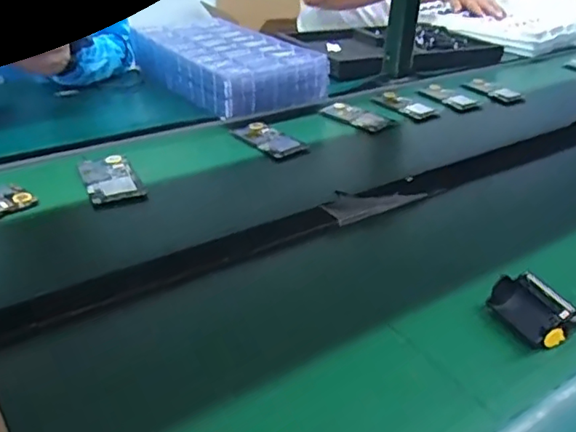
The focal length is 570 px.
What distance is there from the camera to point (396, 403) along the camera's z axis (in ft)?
1.479

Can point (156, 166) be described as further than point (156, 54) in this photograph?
No

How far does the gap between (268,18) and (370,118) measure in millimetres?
1446

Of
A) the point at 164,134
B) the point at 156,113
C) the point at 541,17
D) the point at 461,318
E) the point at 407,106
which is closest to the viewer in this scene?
the point at 461,318

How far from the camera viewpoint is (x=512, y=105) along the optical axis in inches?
41.92

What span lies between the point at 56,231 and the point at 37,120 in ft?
1.233

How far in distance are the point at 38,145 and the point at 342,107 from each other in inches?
20.09

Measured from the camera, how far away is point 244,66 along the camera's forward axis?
93.6cm

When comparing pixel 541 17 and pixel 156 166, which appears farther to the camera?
pixel 541 17

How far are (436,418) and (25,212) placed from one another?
503 mm

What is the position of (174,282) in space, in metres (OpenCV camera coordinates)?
(-0.120, 0.071, 0.606)

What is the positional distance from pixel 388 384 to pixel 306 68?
0.618m

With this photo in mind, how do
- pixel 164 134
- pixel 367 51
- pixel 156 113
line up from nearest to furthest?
pixel 164 134 → pixel 156 113 → pixel 367 51

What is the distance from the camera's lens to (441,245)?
0.955 metres

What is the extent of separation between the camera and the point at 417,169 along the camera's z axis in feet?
3.473

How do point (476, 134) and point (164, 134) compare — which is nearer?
point (164, 134)

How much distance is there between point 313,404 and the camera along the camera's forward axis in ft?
1.506

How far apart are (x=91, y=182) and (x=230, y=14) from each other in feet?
5.832

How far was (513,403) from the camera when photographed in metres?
0.437

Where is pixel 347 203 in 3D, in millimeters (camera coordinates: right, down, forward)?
(71, -15, 678)

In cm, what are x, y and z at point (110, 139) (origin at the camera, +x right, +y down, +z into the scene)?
(-25.7, -11.1, 83.9)

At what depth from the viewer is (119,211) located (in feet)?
2.293

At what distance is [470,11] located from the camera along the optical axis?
1.480 meters
